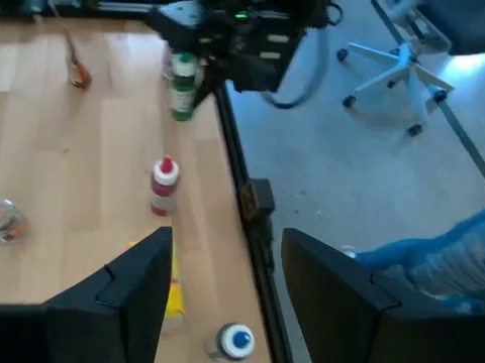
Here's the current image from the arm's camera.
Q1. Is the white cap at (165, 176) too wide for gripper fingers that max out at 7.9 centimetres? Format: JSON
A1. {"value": false}

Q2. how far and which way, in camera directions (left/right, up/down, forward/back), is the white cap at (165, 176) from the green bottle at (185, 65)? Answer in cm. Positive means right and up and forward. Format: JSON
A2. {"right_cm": -2.2, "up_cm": -14.1, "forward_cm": -3.7}

